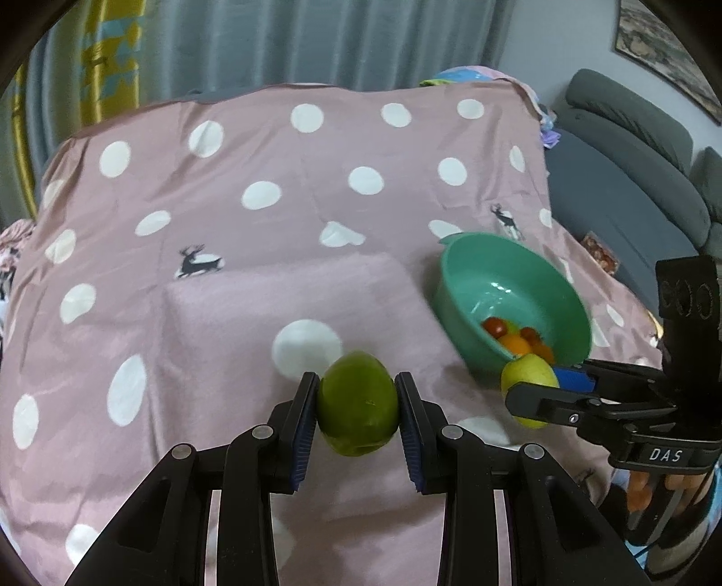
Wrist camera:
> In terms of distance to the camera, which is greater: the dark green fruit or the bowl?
the bowl
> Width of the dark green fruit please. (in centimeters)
about 3.3 centimetres
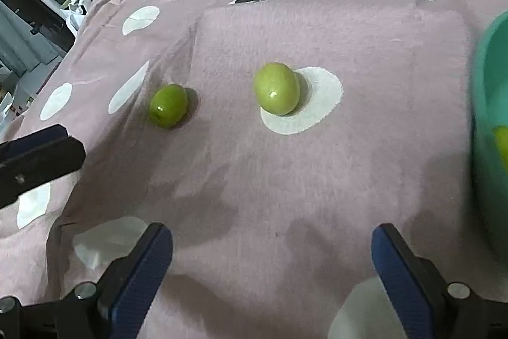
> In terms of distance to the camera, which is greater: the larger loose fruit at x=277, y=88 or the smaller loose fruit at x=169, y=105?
the smaller loose fruit
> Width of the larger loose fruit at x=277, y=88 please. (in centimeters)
about 3.8 centimetres
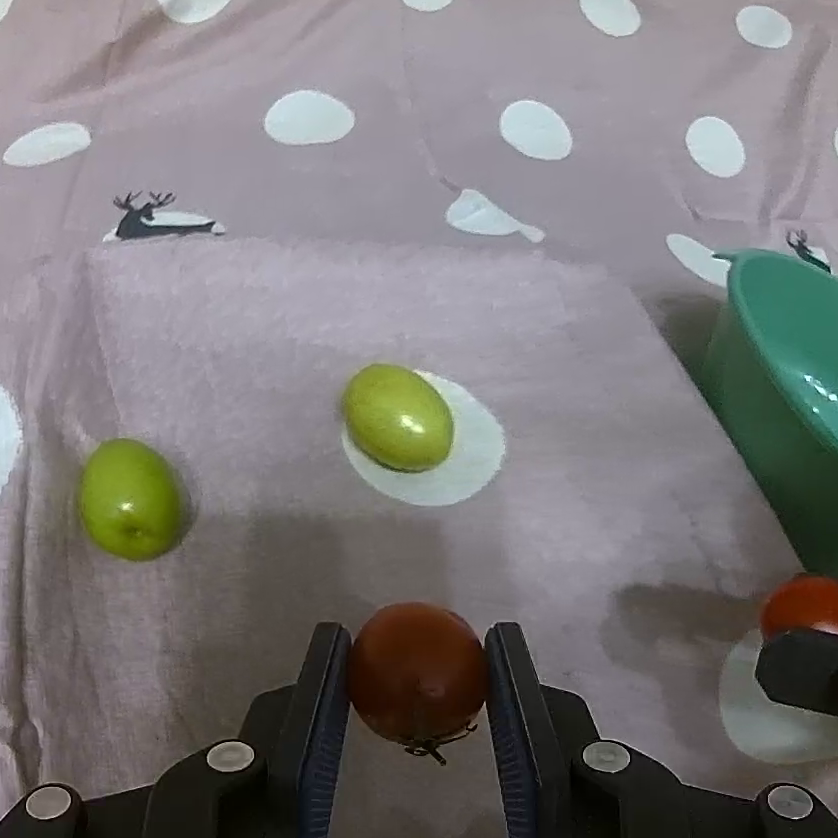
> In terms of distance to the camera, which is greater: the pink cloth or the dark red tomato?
the pink cloth
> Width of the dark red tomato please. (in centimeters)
about 2.7 centimetres
